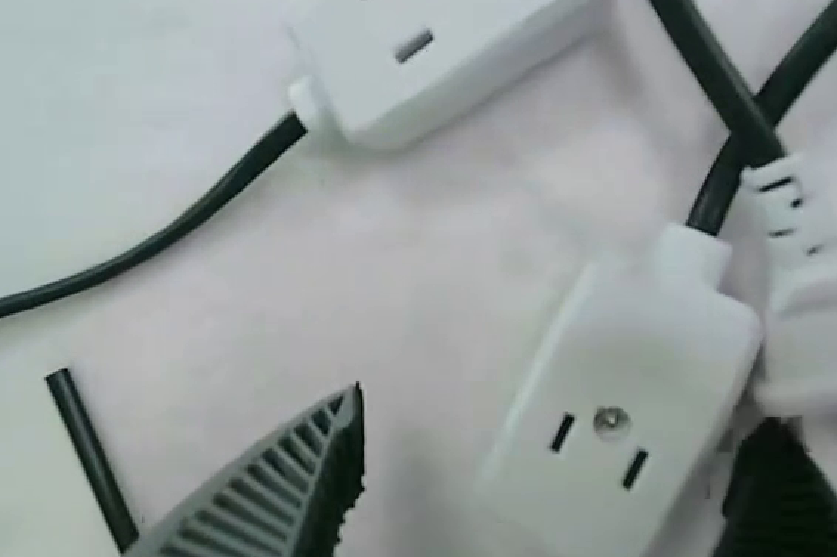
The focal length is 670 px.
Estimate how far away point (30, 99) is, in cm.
15.1
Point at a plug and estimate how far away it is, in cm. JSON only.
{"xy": [818, 364], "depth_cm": 10.3}
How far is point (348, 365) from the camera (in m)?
0.137
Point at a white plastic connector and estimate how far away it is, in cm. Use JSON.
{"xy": [627, 398], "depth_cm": 10.4}
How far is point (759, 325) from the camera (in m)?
0.101
